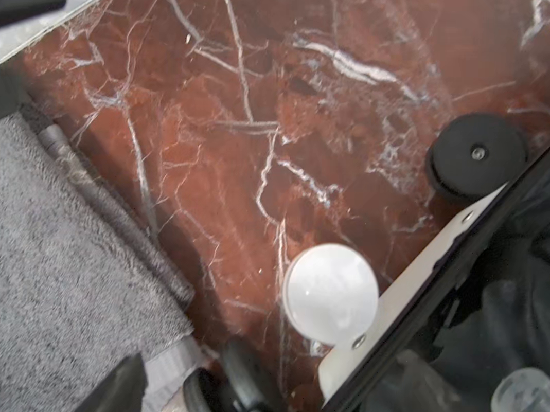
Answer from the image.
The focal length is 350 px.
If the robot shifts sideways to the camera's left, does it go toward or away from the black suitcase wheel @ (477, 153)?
away from
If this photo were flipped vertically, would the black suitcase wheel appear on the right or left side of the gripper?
right
